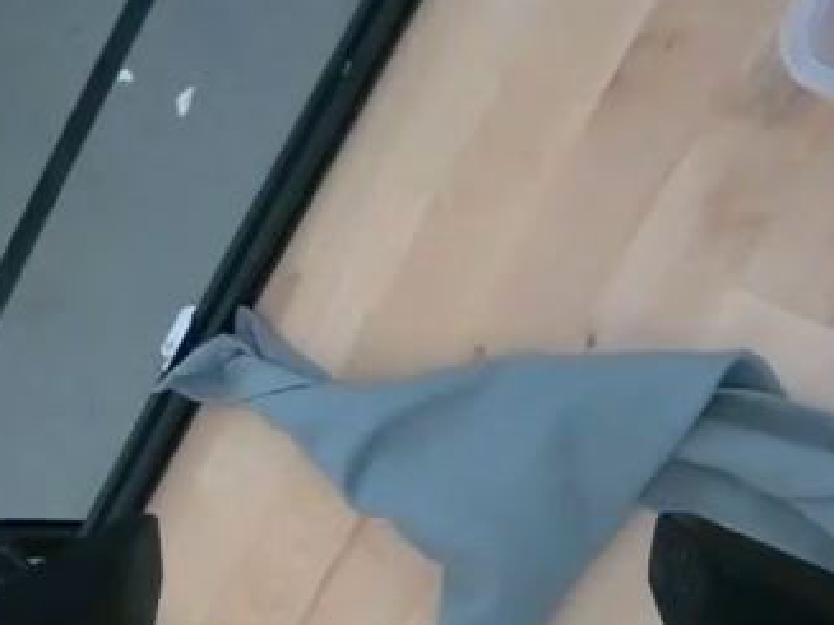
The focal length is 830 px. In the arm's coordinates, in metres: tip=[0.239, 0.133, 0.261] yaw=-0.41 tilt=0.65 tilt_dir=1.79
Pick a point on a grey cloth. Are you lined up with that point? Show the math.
Grey cloth: pixel (590, 483)
Going straight down, the gripper lands at: (625, 550)
Error right in the picture ~ -0.009 m
Error up in the picture ~ 0.026 m
Picture right, in the arm's axes = (cos(yaw), sin(yaw)) = (cos(-0.41), sin(-0.41)) = (0.917, -0.399)
Picture up, in the arm's axes = (-sin(yaw), cos(yaw)) = (0.399, 0.917)
Move = error right * picture right + error up * picture up = -0.009 * (0.917, -0.399) + 0.026 * (0.399, 0.917) = (0.002, 0.027) m
Goal = tip + move = (0.239, 0.133) + (0.002, 0.027) = (0.241, 0.160) m
Distance to move = sqrt(0.002**2 + 0.027**2) = 0.027 m
Lined up (within 0.02 m)? 0.027 >= 0.02, so no
